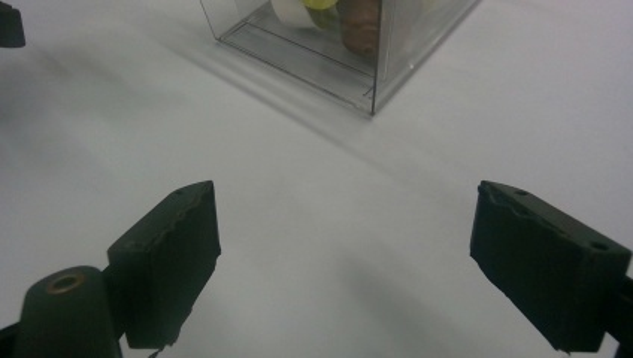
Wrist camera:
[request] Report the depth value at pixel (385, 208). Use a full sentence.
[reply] Along the camera's viewing axis, pixel (385, 208) is 17.3 cm out.
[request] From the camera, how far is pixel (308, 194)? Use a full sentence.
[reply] In camera coordinates, pixel (308, 194) has a depth of 18.2 cm.
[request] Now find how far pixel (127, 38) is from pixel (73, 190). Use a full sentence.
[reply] The distance separating pixel (73, 190) and pixel (127, 38) is roughly 16.5 cm.
